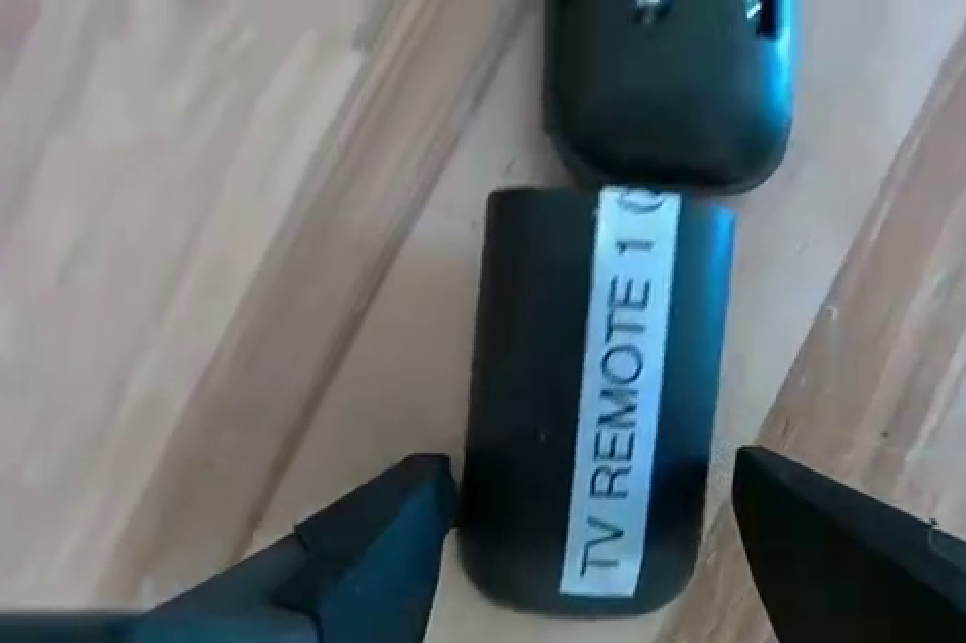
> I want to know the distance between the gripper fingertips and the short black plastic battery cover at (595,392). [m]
0.022 m
